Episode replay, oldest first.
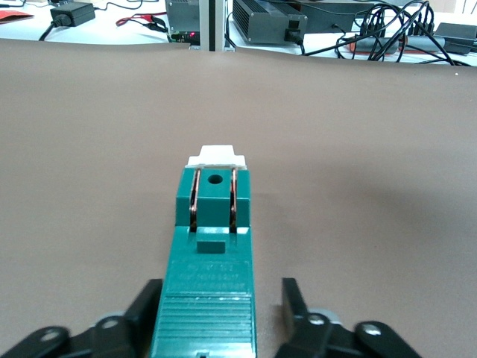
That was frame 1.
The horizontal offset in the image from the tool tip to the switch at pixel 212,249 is 4 mm left.
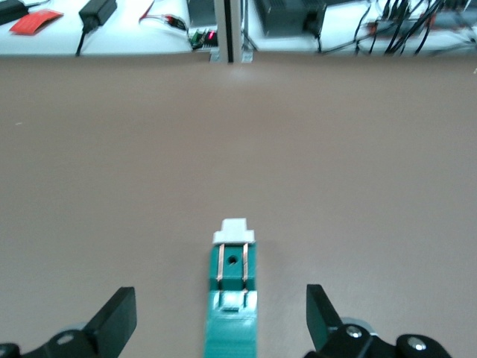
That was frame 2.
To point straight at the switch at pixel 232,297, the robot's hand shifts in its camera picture down.
